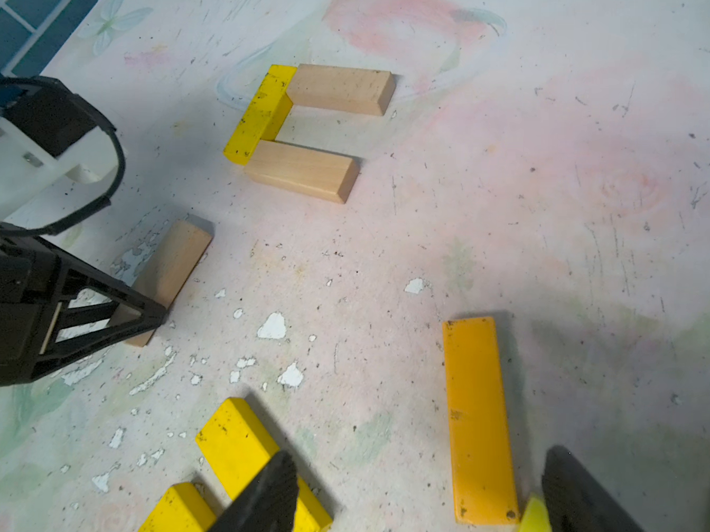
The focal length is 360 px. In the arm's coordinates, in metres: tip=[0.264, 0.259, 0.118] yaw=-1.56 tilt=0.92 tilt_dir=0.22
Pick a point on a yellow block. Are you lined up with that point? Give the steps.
Yellow block: pixel (477, 416)
Going straight down, the gripper lands at: (458, 448)
Error right in the image ≈ 0.010 m
Error up in the image ≈ 0.014 m
Image right, in the arm's axes = (cos(yaw), sin(yaw)) = (cos(-1.56), sin(-1.56)) = (0.011, -1.000)
Image up, in the arm's axes = (-sin(yaw), cos(yaw)) = (1.000, 0.011)
Move = error right × image right + error up × image up = 0.010 × (0.011, -1.000) + 0.014 × (1.000, 0.011) = (0.014, -0.010) m
New position = tip + move = (0.264, 0.259) + (0.014, -0.010) = (0.278, 0.249) m
Length of the move = √(0.014² + (-0.010)²) = 0.017 m
Lined up (within 0.02 m)? 0.017 < 0.02, so yes
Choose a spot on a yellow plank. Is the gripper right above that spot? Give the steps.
Yellow plank: pixel (270, 106)
Going straight down, the gripper lands at: (458, 448)
Error right in the image ≈ -0.147 m
Error up in the image ≈ 0.241 m
Image right, in the arm's axes = (cos(yaw), sin(yaw)) = (cos(-1.56), sin(-1.56)) = (0.011, -1.000)
Image up, in the arm's axes = (-sin(yaw), cos(yaw)) = (1.000, 0.011)
Move = error right × image right + error up × image up = -0.147 × (0.011, -1.000) + 0.241 × (1.000, 0.011) = (0.239, 0.150) m
New position = tip + move = (0.264, 0.259) + (0.239, 0.150) = (0.503, 0.409) m
Length of the move = √(0.239² + 0.150²) = 0.282 m
Lined up (within 0.02 m)? 0.282 ≥ 0.02, so no
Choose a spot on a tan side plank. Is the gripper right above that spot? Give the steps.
Tan side plank: pixel (358, 91)
Going straight down, the gripper lands at: (458, 448)
Error right in the image ≈ -0.067 m
Error up in the image ≈ 0.237 m
Image right, in the arm's axes = (cos(yaw), sin(yaw)) = (cos(-1.56), sin(-1.56)) = (0.011, -1.000)
Image up, in the arm's axes = (-sin(yaw), cos(yaw)) = (1.000, 0.011)
Move = error right × image right + error up × image up = -0.067 × (0.011, -1.000) + 0.237 × (1.000, 0.011) = (0.236, 0.070) m
New position = tip + move = (0.264, 0.259) + (0.236, 0.070) = (0.500, 0.329) m
Length of the move = √(0.236² + 0.070²) = 0.246 m
Lined up (within 0.02 m)? 0.246 ≥ 0.02, so no
